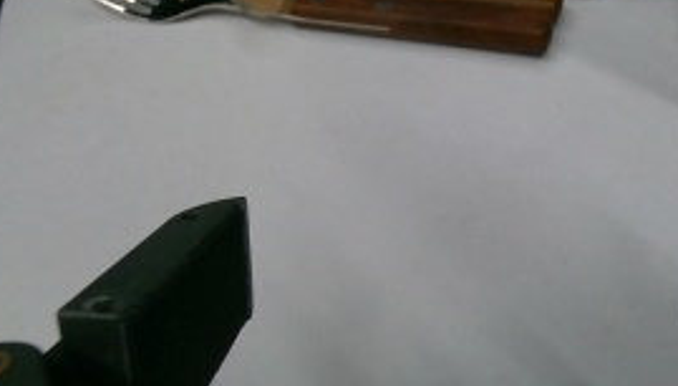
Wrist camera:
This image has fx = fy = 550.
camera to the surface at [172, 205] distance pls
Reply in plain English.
0.173 m from the camera.
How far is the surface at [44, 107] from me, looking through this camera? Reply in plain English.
Its depth is about 0.216 m.
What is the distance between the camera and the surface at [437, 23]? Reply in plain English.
That's 0.193 m.
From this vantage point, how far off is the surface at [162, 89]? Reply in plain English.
It's roughly 0.210 m from the lens.
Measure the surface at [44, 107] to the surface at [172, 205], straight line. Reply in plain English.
0.080 m
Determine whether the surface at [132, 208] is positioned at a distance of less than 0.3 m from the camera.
Yes.
